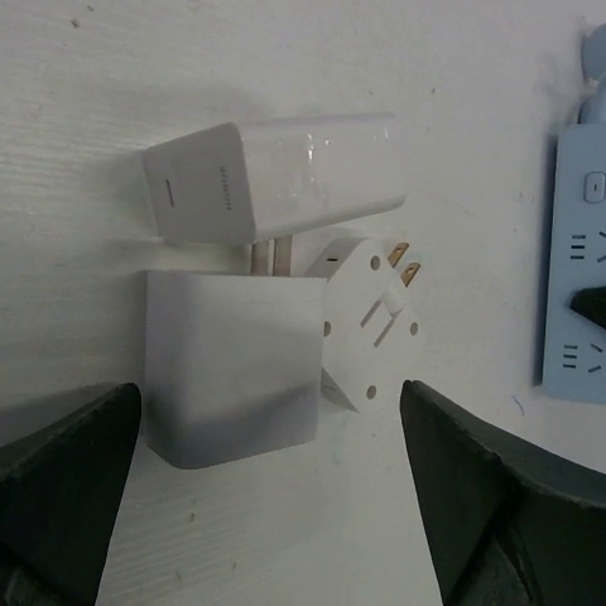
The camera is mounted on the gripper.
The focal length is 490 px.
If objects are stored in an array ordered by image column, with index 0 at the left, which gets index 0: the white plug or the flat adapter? the white plug
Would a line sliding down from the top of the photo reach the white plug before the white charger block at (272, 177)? no
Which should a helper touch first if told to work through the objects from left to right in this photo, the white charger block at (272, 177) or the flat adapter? the white charger block
